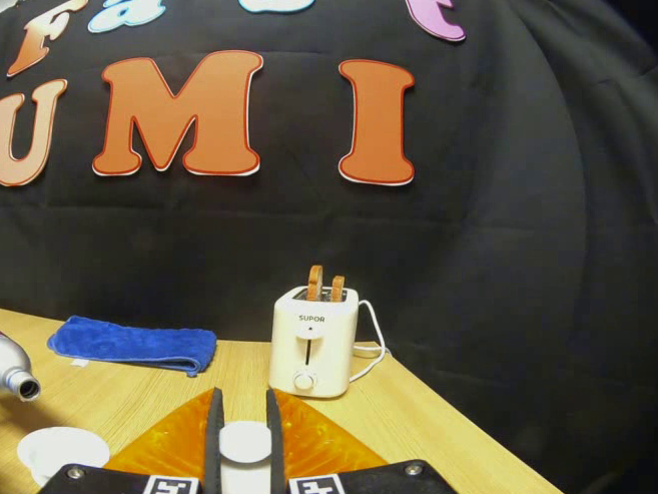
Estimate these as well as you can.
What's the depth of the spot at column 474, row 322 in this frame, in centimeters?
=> 64.5 centimeters
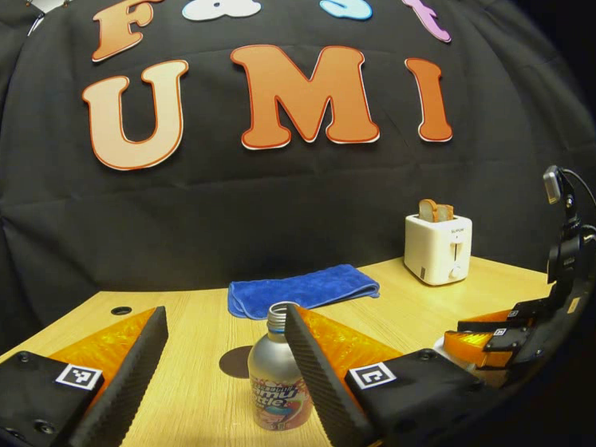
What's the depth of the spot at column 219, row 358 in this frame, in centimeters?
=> 34.2 centimeters
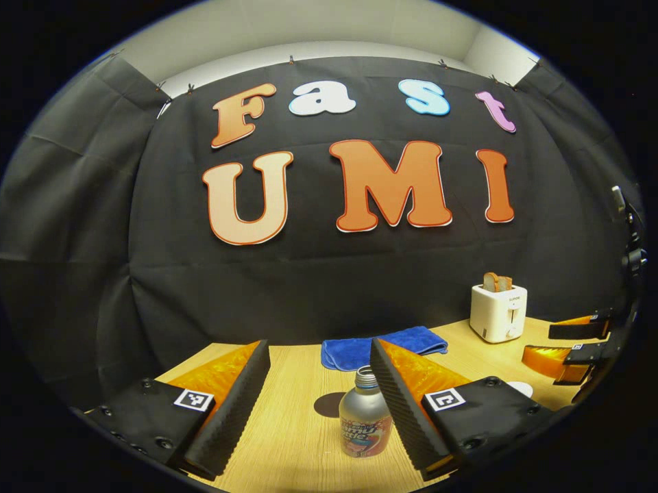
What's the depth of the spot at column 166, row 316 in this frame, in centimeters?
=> 56.0 centimeters
